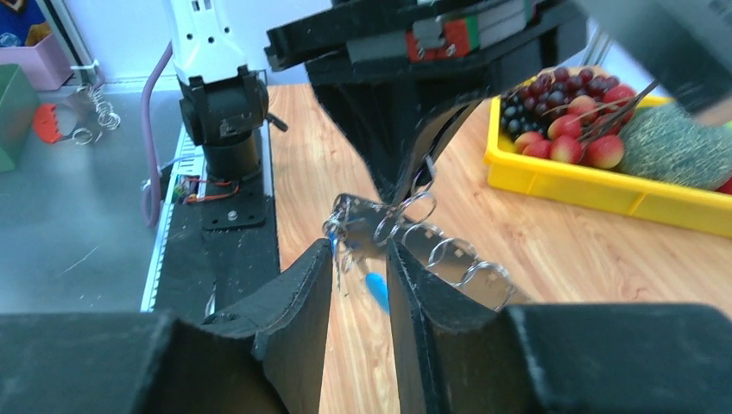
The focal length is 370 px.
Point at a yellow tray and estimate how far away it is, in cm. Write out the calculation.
Pixel: (679, 206)
Endpoints: (488, 138), (711, 233)
Apparent span = sqrt((711 - 488)**2 + (233 - 138)**2) = 242 px
Physical span ~ 29.2 cm
Depth = focal length * physical span / apparent span = 370 * 29.2 / 242 = 44.6 cm
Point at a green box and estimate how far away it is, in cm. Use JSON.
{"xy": [19, 95], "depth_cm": 53.2}
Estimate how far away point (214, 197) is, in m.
0.45
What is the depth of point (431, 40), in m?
0.09
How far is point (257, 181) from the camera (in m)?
0.47
